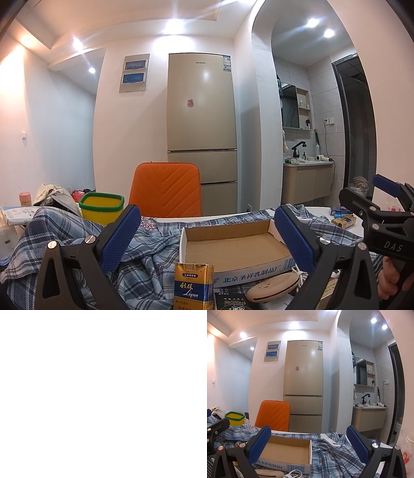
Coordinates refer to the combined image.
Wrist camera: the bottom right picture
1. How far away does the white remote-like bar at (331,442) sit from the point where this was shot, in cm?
Close to 35.0 centimetres.
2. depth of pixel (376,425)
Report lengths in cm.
128.1 centimetres, roughly.
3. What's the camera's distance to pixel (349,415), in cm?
I'd estimate 125.3 centimetres.
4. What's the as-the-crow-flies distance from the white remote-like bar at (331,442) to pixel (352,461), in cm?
Roughly 14.9 centimetres.
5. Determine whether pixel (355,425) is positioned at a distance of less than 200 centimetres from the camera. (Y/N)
Y.
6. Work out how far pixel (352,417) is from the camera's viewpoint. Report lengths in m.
It's roughly 1.361 metres from the lens.
